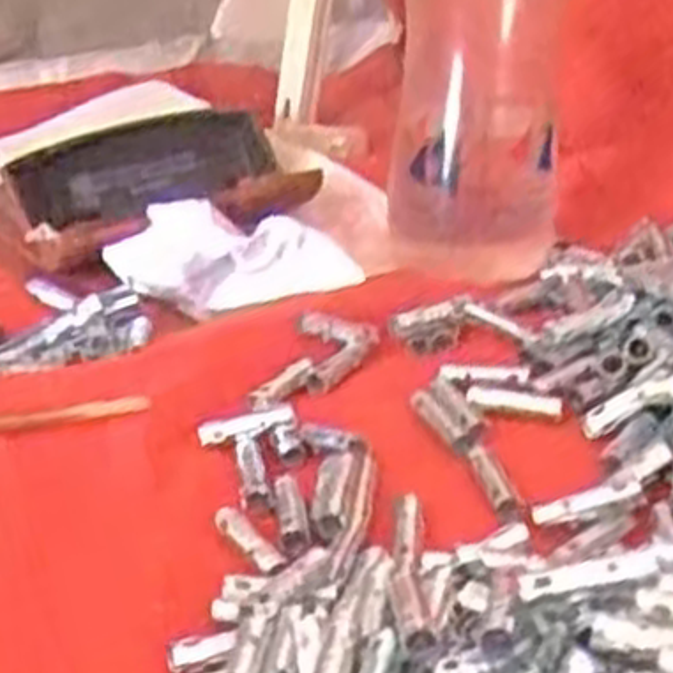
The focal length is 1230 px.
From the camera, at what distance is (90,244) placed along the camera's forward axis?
63.2 cm

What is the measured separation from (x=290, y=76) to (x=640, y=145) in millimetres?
240

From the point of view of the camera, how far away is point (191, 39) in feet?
2.938

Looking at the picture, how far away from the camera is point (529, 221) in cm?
65.5

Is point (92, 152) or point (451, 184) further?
point (92, 152)

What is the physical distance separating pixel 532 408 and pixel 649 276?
122mm

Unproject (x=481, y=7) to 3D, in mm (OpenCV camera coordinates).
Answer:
(73, -168, 645)

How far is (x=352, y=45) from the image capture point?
95.3 centimetres

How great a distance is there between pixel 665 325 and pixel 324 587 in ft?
0.772

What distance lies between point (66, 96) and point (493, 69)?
31.4 cm

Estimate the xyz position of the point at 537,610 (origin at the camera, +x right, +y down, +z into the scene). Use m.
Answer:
(0.058, 0.079, 0.360)

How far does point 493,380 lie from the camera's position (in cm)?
55.0

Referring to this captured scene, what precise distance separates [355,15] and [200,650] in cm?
67.6

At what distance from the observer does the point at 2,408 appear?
49.4 cm

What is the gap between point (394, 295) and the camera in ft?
2.038

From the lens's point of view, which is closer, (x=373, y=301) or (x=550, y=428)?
(x=550, y=428)

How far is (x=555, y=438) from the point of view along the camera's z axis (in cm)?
51.8

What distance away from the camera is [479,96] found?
26.12 inches

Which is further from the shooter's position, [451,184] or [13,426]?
[451,184]

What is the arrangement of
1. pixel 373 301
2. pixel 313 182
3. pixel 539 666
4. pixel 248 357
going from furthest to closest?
1. pixel 313 182
2. pixel 373 301
3. pixel 248 357
4. pixel 539 666

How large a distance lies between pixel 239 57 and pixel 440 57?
1.071 feet

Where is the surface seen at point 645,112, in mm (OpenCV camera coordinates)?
(186, -136, 775)

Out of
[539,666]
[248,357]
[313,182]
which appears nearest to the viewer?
[539,666]
